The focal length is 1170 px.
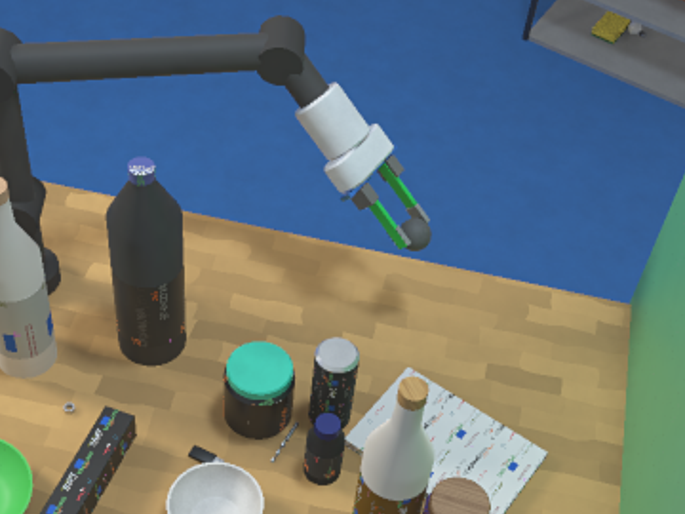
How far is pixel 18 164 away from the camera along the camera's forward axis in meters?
1.408

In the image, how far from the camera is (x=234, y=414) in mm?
1417

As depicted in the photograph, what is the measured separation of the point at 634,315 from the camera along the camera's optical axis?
1610 millimetres

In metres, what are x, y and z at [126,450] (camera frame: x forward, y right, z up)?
(1.414, -0.263, -0.235)

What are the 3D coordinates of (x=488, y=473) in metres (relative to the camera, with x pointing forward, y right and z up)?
(1.428, 0.180, -0.266)

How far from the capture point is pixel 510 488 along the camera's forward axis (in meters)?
1.416

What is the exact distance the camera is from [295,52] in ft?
4.602

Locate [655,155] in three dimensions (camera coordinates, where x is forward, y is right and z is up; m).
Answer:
(2.888, 0.771, 0.250)

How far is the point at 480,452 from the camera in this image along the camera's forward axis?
1.448 metres

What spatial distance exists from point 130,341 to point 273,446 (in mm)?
226

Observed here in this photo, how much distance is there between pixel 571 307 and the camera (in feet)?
5.381

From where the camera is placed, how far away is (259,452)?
4.709ft

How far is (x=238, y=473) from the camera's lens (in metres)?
1.373
